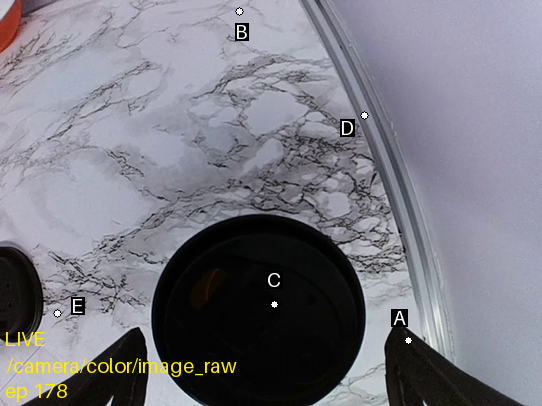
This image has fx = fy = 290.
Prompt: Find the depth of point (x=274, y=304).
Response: 101 mm

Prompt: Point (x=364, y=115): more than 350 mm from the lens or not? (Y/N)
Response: N

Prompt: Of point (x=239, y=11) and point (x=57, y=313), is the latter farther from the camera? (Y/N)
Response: N

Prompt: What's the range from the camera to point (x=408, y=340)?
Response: 79 mm

